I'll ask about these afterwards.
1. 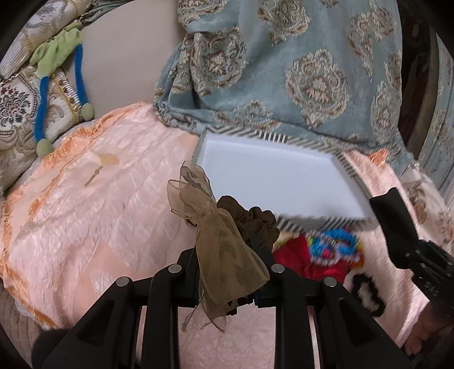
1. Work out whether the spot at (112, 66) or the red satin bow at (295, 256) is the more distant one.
The more distant is the spot at (112, 66).
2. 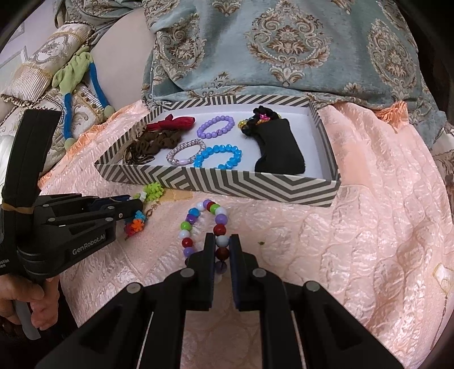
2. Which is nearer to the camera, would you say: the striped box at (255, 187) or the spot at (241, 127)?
The striped box at (255, 187) is nearer.
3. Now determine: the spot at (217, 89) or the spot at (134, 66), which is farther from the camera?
Looks like the spot at (134, 66).
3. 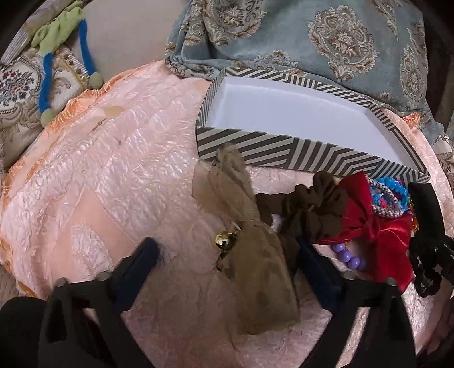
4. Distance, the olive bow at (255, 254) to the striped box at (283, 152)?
Roughly 9.1 cm in a straight line.
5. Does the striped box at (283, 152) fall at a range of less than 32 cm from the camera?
yes
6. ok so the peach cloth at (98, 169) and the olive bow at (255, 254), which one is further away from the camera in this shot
The peach cloth is more distant.
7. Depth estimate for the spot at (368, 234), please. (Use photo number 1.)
I'd estimate 22.5 cm.
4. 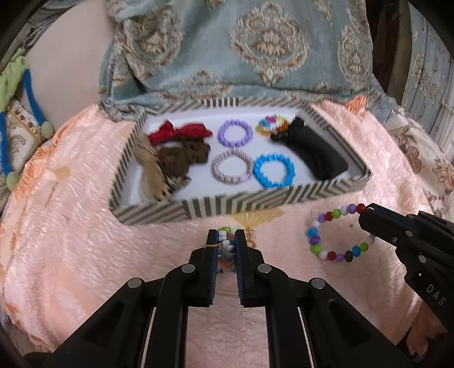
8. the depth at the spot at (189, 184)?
20.9 cm or so.
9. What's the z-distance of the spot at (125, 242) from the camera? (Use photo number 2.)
That's 15.9 cm.
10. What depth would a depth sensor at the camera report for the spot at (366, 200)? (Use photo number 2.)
13.2 cm or so.
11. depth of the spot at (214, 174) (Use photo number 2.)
15.8 cm, roughly.
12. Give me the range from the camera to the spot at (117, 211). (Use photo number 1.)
The camera is 18.5 cm from the spot at (117, 211).
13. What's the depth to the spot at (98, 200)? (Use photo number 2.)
I'd say 15.4 cm.
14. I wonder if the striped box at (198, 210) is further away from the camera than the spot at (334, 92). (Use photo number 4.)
no
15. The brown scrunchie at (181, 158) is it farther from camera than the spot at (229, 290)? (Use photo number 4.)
yes
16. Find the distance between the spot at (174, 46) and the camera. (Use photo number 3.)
It's roughly 33.5 cm from the lens.
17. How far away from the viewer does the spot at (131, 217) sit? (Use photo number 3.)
I'd estimate 11.7 cm.
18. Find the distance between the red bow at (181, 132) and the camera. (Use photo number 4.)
Roughly 24.4 cm.
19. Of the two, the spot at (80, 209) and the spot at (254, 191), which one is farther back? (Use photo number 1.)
I think the spot at (254, 191).
